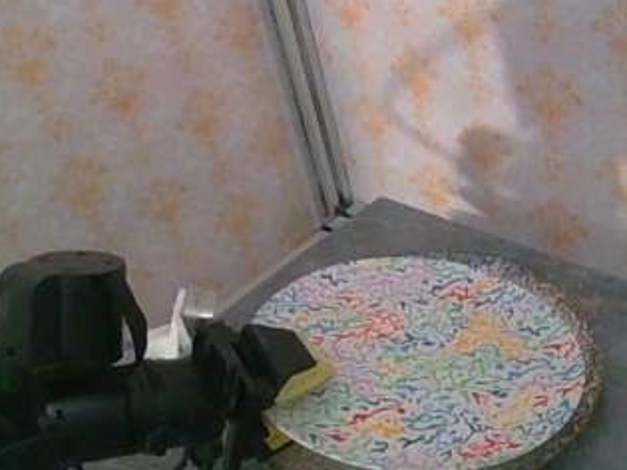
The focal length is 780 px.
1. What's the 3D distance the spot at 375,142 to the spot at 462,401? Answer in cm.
33.7 cm or so.
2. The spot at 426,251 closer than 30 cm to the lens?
No.
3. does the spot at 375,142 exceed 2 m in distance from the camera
No.
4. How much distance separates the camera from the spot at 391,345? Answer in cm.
Approximately 61.6 cm.
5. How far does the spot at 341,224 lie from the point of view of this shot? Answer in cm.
Approximately 86.0 cm.
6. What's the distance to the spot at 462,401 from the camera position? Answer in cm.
It's about 55.6 cm away.
